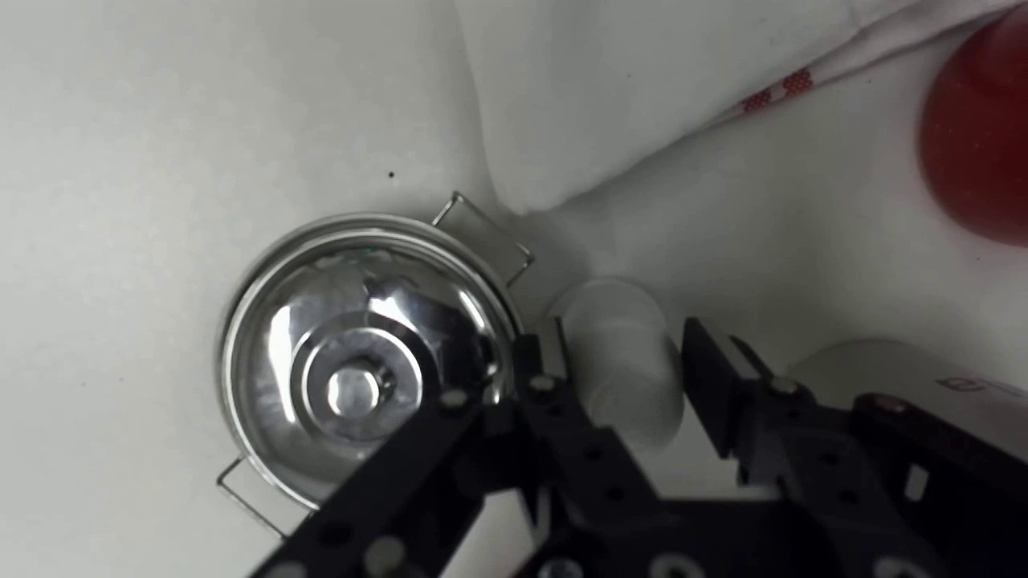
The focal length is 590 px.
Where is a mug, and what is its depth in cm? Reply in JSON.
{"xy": [983, 132], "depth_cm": 17.1}
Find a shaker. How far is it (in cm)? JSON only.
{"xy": [630, 373], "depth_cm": 15.0}
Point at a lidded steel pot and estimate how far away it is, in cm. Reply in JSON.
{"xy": [361, 377], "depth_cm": 17.1}
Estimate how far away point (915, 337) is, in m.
0.215
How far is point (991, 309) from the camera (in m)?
0.212
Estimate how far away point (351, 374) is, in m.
0.172
